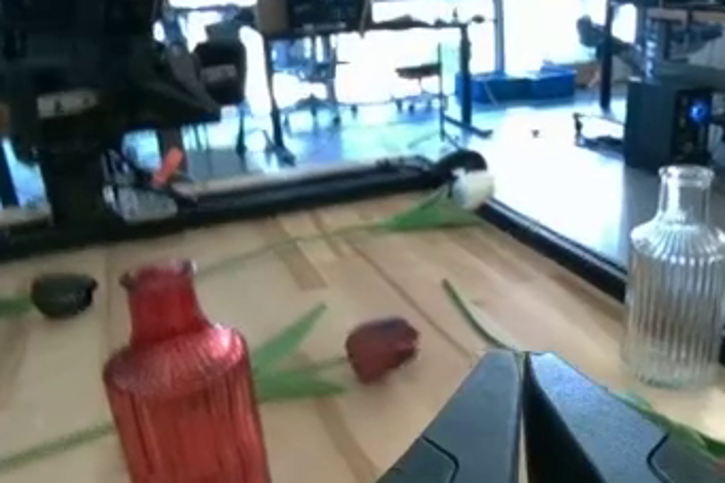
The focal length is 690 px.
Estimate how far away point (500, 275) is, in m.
0.575
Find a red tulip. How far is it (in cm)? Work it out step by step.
Position in the image: (383, 339)
Endpoints: (351, 363), (410, 326)
Size in pixels = √((410 - 351)² + (363 - 326)²) = 70 px
Real size ≈ 4.3 cm
Depth = focal length × real size / size in pixels = 690 × 4.3 / 70 = 42.4 cm
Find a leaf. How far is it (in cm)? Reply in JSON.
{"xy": [281, 347], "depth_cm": 44.3}
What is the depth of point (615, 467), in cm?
6.8
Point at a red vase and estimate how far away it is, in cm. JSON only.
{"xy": [177, 377], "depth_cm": 27.7}
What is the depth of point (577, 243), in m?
0.598
